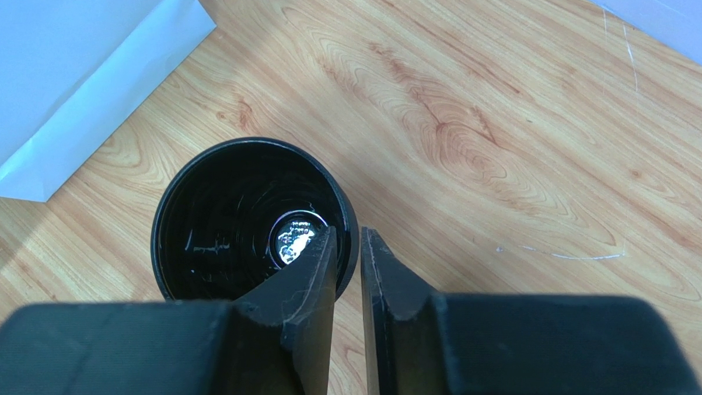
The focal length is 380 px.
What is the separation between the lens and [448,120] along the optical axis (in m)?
0.292

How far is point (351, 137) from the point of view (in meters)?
0.298

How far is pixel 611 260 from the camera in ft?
0.873

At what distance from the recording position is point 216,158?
16.3cm

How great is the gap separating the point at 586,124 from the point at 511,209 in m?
0.087

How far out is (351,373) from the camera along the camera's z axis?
0.272m

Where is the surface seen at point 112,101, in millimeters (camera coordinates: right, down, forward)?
(-189, -76, 293)

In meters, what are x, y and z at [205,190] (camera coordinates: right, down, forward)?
(-0.067, -0.003, 0.172)

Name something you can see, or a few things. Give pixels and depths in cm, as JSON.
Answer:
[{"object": "white paper bag", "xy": [67, 73], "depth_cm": 24.7}]

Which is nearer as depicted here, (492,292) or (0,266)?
(492,292)

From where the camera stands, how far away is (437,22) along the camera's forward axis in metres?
0.305

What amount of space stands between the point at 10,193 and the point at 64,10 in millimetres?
154

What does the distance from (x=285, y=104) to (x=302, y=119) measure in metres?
0.020

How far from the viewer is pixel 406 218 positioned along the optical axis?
0.285 metres

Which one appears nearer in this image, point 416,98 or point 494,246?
point 494,246

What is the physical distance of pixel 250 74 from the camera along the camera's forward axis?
314mm

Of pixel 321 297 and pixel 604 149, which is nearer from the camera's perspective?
pixel 321 297

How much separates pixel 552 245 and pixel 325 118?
0.195 m
